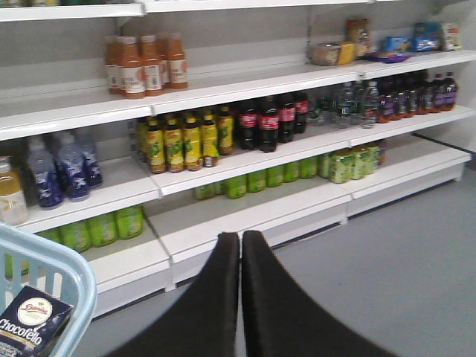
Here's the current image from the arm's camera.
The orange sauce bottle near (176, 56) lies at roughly 132.8 cm from the camera.
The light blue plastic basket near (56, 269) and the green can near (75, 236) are 110.0 cm apart.
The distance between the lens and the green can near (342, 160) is 173.6 cm.
